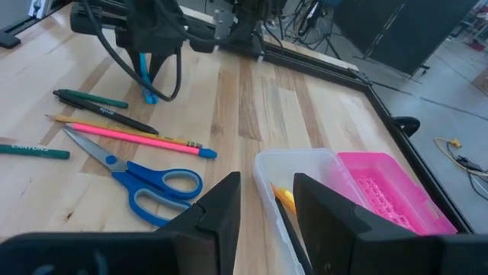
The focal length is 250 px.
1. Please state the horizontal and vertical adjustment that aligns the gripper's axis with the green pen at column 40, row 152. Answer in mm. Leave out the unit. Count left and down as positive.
[+227, +49]
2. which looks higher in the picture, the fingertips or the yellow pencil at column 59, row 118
the yellow pencil at column 59, row 118
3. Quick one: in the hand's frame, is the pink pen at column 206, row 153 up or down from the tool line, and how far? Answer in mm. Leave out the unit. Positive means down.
+79
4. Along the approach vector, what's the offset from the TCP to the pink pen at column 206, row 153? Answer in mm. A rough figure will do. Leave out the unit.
207
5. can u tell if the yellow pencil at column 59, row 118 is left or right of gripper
left
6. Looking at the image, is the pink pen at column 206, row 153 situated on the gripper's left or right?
left
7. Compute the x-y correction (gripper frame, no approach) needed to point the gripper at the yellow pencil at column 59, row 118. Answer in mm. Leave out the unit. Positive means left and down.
[+235, +26]
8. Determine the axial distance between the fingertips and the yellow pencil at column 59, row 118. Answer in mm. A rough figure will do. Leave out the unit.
191
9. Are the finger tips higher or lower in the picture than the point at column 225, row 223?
higher
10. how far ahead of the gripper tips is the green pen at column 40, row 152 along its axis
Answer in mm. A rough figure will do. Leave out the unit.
142
